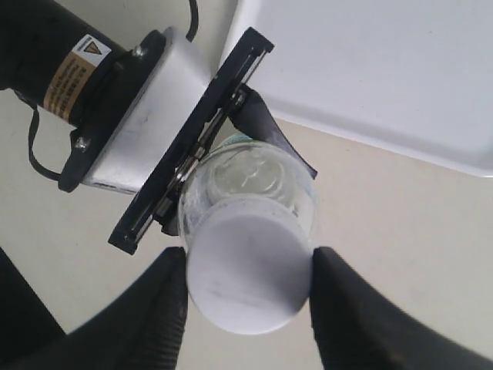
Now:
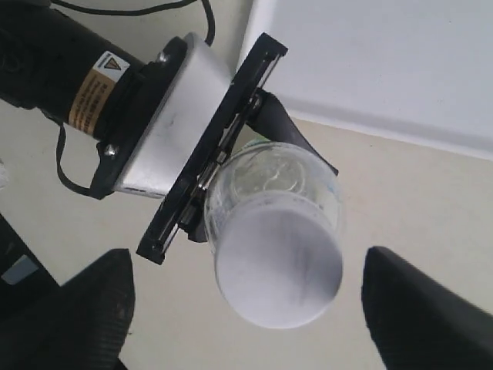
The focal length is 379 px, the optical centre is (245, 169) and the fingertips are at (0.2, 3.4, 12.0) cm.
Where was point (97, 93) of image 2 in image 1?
[75, 77]
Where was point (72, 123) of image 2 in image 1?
[46, 107]
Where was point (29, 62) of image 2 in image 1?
[3, 42]
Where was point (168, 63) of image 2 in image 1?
[145, 58]
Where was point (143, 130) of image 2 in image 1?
[116, 126]
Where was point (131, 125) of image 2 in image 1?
[104, 118]
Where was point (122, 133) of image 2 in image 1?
[95, 126]
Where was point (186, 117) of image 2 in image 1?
[161, 114]
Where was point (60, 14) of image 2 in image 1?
out of view
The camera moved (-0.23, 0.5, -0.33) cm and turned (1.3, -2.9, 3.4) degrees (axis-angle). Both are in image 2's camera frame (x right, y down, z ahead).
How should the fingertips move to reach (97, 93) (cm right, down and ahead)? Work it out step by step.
In image 1: (75, 77)
Lens distortion: small
Corrected for the turn = (75, 77) rotated by (-1.3, 2.9, -3.4) degrees = (94, 97)
Disparity in y = 97 - 93 = 4 px, too small to triangulate
Depth by eye ≈ 21.8 cm
Right of the camera = (x - centre x) · depth / focal length = (97 - 245) · 21.8 / 379 = -8.5 cm
Down from the camera = (y - centre y) · depth / focal length = (93 - 169) · 21.8 / 379 = -4.4 cm
Offset = (right, down, depth) - fingertips = (-8.5, -4.4, 21.8) - (0.2, 3.4, 12.0) = (-8.7, -7.8, 9.8) cm
Between the fingers? no
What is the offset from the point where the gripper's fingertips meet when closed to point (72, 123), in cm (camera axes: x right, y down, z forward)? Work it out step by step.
In image 1: (46, 107)
Lens distortion: small
Corrected for the turn = (46, 107) rotated by (-1.3, 2.9, -3.4) degrees = (67, 128)
Disparity in x = 67 - 72 = -5 px, too small to triangulate
Depth by eye ≈ 22.9 cm
Right of the camera = (x - centre x) · depth / focal length = (72 - 245) · 22.9 / 379 = -10.5 cm
Down from the camera = (y - centre y) · depth / focal length = (123 - 169) · 22.9 / 379 = -2.8 cm
Offset = (right, down, depth) - fingertips = (-10.5, -2.8, 22.9) - (0.2, 3.4, 12.0) = (-10.7, -6.2, 10.9) cm
Between the fingers? no
